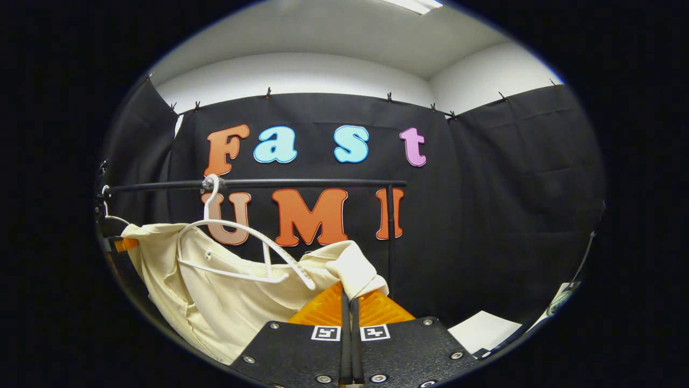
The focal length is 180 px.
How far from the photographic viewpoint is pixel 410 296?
93.2 centimetres

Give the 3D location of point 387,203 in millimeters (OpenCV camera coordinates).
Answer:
(116, 17, 464)

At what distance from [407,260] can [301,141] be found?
3.413ft

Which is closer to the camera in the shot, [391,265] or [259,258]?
[391,265]

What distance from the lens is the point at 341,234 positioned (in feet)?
2.888

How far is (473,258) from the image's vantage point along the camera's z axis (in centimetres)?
92.0

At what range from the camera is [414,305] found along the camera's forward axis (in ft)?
3.054

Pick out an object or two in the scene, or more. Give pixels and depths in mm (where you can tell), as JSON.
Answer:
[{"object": "hanger", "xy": [243, 243]}, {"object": "shirt", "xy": [226, 302]}, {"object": "white sheet", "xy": [484, 328]}, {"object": "rail", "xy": [259, 185], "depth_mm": 322}]

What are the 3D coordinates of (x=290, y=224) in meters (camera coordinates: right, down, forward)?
(-0.283, 0.156, 0.838)

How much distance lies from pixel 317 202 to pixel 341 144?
1.383ft

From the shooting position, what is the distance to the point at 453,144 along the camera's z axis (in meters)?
1.149

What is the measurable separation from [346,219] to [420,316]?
107.8cm

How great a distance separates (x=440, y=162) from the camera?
1095 millimetres

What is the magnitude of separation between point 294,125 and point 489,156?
1384 millimetres

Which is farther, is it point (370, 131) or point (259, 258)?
point (370, 131)

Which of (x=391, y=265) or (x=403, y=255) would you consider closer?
(x=391, y=265)

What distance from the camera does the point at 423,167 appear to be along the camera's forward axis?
106.0cm

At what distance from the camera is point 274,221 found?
0.832 m
